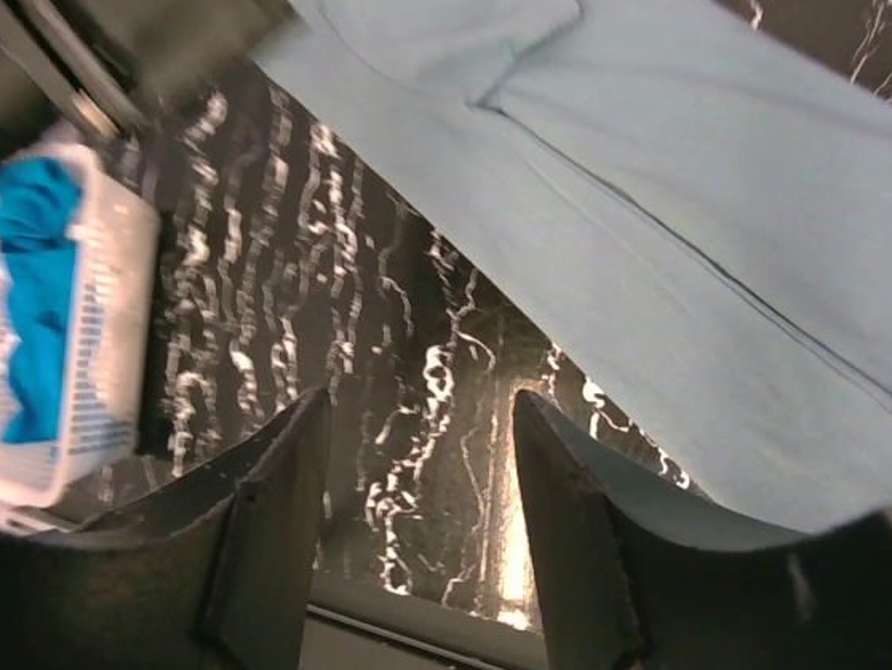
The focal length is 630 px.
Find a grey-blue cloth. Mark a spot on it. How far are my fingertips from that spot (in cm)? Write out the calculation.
Where the fingertips would meet: pixel (419, 405), depth ≈ 14.9 cm
Grey-blue cloth: pixel (692, 203), depth ≈ 42.1 cm
Forward = object depth − fingertip depth = 42.1 − 14.9 = 27.2 cm
Right of the fingertips ≈ 18.1 cm
Down from the fingertips ≈ -10.0 cm
Total distance = √(forward² + right² + down²) = √(27.2² + 18.1² + (-10.0)²) = 34.2 cm
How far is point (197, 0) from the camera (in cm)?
27.3
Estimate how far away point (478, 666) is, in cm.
47.0
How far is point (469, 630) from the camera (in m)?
0.476
